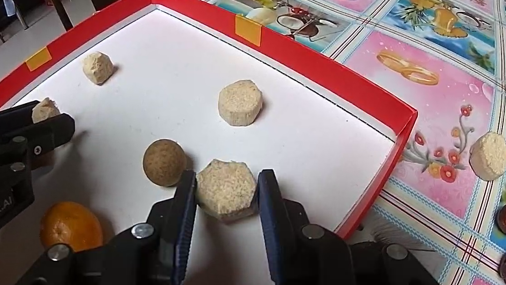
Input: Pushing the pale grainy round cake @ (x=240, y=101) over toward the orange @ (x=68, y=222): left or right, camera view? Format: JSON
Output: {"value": "left"}
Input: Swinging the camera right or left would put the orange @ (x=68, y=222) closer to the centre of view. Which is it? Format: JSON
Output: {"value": "left"}
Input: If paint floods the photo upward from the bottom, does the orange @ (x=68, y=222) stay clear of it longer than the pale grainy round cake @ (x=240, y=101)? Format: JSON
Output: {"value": "no"}
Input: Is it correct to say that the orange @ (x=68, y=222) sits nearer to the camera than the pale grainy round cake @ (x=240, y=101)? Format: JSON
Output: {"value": "yes"}
